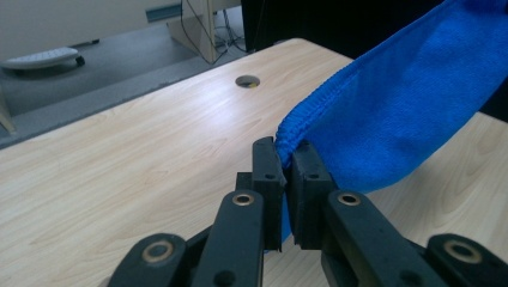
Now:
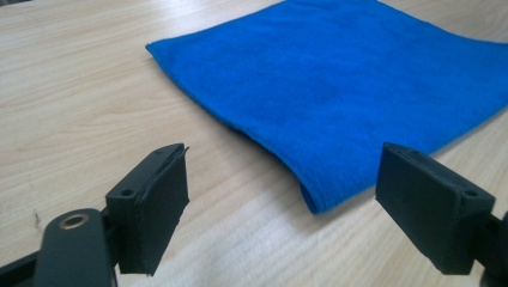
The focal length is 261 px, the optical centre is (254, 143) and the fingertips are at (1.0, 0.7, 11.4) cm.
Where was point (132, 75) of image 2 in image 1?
[132, 201]
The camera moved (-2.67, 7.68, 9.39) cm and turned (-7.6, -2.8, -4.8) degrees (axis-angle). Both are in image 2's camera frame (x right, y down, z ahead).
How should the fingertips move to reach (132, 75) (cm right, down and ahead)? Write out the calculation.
Match in image 1: (132, 201)
Lens distortion: small
With the camera's turn undone = (132, 201) rotated by (7.6, 2.8, 4.8) degrees = (146, 155)
Disparity in y = 155 − 75 = 80 px
Pixels from centre = 155 − 143 = 12 px
Depth = (focal length × move down − pixels from centre × move ahead) / disparity = (261 × 7.68 − 12 × 9.39) / 80 = (2004.48 − 112.68) / 80 = 1891.8 / 80 = 23.6 cm
Right of the camera = (x − centre x) × depth / focal length = (132 − 254) × 23.6 / 261 = -11.0 cm
Down from the camera = (y − centre y) × depth / focal length = (75 − 143) × 23.6 / 261 = -6.1 cm
Offset = (right, down, depth) − fingertips = (-11.0, -6.1, 23.6) − (1.0, 0.7, 11.4) = (-12.0, -6.8, 12.2) cm
Would the fingertips close on that exact spot? no
